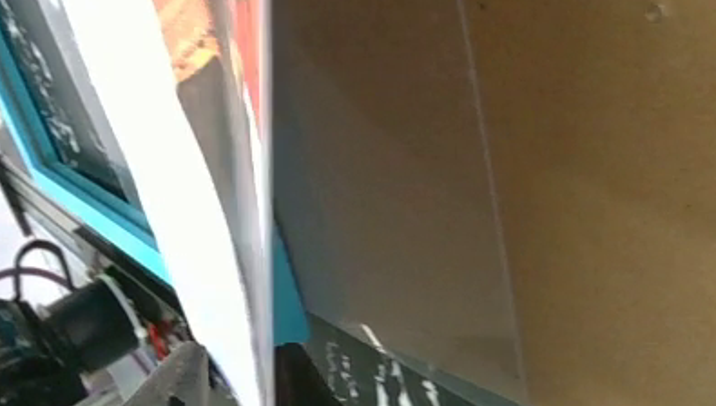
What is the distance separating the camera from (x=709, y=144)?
151 millimetres

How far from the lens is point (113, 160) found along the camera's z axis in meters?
0.46

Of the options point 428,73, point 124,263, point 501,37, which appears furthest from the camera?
point 124,263

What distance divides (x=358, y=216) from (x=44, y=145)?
0.38 metres

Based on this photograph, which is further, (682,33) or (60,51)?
(60,51)

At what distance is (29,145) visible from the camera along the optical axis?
1.806ft

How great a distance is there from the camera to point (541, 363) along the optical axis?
222 millimetres

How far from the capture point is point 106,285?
56.2cm

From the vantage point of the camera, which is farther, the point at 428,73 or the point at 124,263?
the point at 124,263

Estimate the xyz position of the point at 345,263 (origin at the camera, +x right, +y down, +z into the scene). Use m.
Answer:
(-0.005, 0.022, 0.282)

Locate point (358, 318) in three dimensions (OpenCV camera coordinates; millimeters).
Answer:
(-1, 44, 298)

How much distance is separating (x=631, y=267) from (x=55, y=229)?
649 mm

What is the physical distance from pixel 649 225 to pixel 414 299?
0.330ft

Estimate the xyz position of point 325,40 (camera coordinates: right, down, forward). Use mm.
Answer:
(-10, -46, 228)

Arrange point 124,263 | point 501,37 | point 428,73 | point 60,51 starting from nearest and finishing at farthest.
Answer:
point 501,37 → point 428,73 → point 60,51 → point 124,263

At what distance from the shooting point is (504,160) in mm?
195

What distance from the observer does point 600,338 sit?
19.8cm

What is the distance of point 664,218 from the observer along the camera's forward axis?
16.7 centimetres

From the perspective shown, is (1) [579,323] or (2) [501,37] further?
(1) [579,323]

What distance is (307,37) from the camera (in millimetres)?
235

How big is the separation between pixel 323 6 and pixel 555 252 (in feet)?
0.30

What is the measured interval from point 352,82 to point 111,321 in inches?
15.17

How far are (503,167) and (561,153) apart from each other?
0.75 inches
